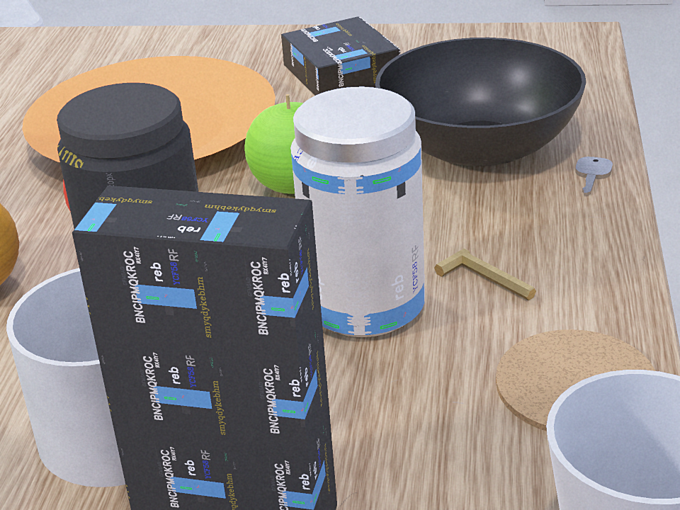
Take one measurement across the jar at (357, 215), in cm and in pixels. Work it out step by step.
Physical span: about 14.2 cm
Opposite edges: (354, 87), (361, 336)
Span in pixels = sqrt((361 - 354)^2 + (336 - 87)^2) = 249 px
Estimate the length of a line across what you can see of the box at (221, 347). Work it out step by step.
Physical span: about 9.7 cm
Opposite edges: (98, 358), (323, 339)
Span in pixels = sqrt((323 - 98)^2 + (358 - 339)^2) = 226 px
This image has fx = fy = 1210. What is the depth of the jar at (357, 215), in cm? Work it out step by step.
Distance from the camera = focal length * physical span / span in pixels = 1210 * 14.2 / 249 = 69.0 cm
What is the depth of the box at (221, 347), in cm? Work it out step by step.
Distance from the camera = focal length * physical span / span in pixels = 1210 * 9.7 / 226 = 51.9 cm
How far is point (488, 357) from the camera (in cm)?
68.1
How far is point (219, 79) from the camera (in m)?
0.98
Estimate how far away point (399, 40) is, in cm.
105.7
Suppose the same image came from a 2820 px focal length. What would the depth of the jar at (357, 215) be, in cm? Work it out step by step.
Distance from the camera = focal length * physical span / span in pixels = 2820 * 14.2 / 249 = 160.8 cm
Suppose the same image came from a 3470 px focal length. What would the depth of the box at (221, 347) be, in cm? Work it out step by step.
Distance from the camera = focal length * physical span / span in pixels = 3470 * 9.7 / 226 = 148.9 cm
